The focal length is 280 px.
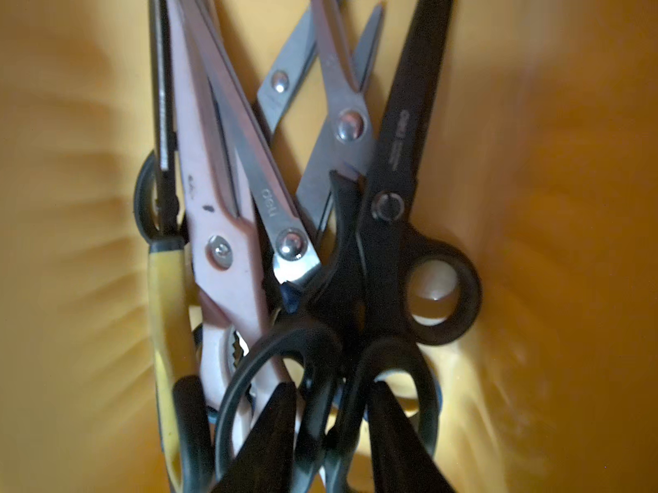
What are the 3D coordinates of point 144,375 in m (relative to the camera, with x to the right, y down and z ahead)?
(-0.088, 0.057, 0.132)

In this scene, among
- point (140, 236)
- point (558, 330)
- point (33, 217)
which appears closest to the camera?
point (558, 330)

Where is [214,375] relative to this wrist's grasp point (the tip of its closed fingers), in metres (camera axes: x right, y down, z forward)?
(-0.040, -0.008, 0.001)

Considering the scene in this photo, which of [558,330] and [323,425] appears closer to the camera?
[558,330]

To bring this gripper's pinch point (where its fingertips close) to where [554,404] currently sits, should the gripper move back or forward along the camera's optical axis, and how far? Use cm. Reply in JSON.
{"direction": "back", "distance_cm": 2.9}

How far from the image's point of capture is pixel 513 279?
0.083 meters

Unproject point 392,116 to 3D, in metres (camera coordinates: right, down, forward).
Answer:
(0.018, -0.035, 0.078)

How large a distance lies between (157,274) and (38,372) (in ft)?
0.171

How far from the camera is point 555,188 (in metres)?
0.068

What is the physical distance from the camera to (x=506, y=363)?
8.5cm

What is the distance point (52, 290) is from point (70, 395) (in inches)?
1.52

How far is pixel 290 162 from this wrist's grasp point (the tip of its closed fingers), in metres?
0.079

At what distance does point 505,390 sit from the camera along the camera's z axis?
0.281 ft

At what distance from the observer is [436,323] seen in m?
0.103

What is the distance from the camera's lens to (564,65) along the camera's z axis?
6.7 centimetres

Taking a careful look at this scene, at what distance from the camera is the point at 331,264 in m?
0.091

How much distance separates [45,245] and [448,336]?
0.138 metres

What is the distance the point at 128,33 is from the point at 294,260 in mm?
93

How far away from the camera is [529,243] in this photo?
7.7 cm

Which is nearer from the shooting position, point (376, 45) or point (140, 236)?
point (376, 45)

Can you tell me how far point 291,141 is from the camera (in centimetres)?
9.7

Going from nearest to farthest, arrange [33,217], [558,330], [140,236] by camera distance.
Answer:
[558,330], [33,217], [140,236]

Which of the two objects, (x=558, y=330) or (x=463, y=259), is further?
(x=463, y=259)

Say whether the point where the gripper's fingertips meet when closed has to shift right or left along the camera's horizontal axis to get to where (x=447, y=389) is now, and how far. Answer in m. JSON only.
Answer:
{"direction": "right", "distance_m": 0.048}

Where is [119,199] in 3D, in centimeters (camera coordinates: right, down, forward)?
(-8.3, -1.7, 10.9)

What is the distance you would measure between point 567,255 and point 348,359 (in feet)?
0.213

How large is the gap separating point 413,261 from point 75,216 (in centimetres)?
11.9
